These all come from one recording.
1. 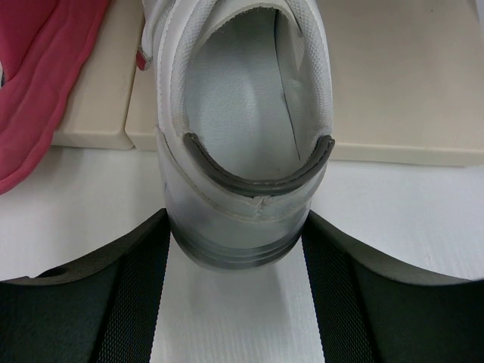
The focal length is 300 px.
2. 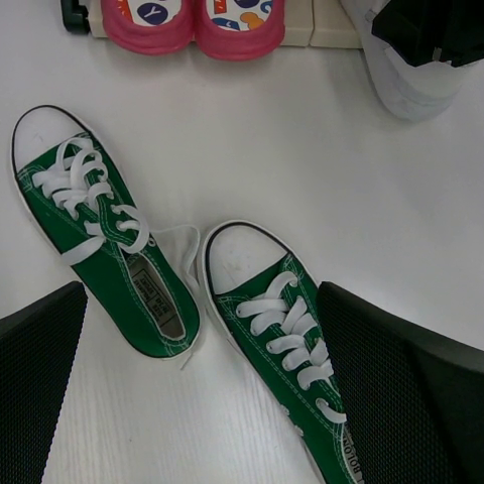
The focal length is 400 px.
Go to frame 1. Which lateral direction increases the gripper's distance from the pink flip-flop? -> right
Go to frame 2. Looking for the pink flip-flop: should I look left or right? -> left
